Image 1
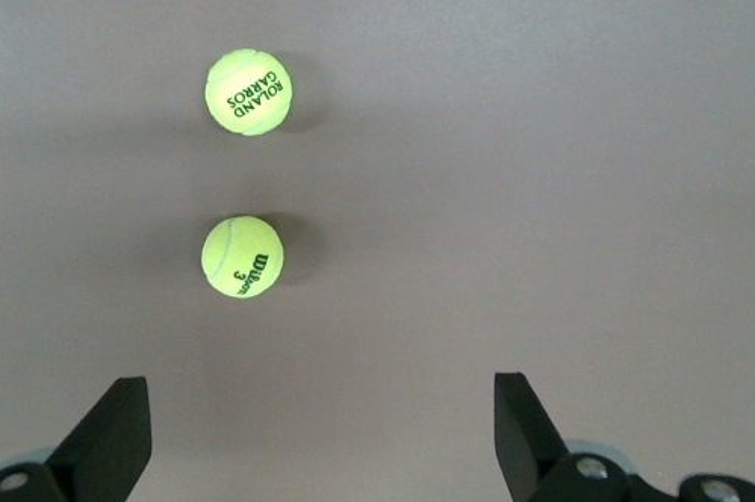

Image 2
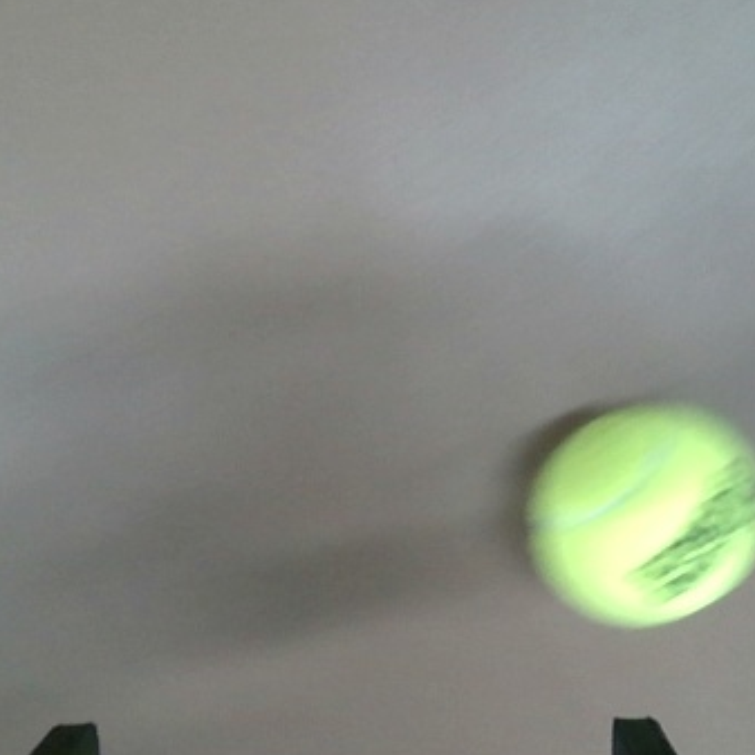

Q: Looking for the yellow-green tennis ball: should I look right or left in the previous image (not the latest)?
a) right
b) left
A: b
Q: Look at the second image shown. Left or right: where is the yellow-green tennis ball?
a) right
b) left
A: a
